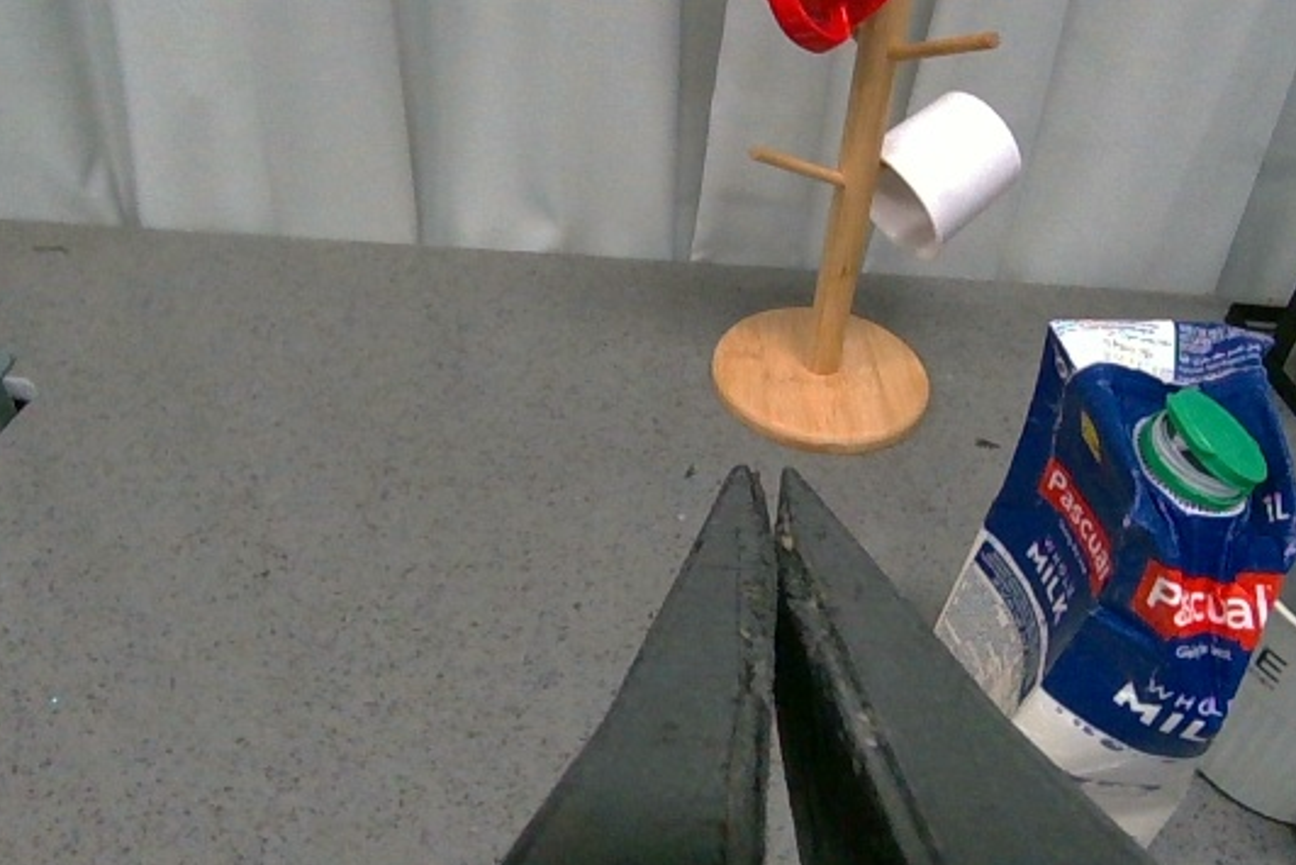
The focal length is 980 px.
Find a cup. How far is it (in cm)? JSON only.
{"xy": [946, 162], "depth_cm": 50.3}
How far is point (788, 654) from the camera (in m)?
0.085
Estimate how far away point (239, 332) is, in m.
0.603
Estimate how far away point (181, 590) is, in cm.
43.6
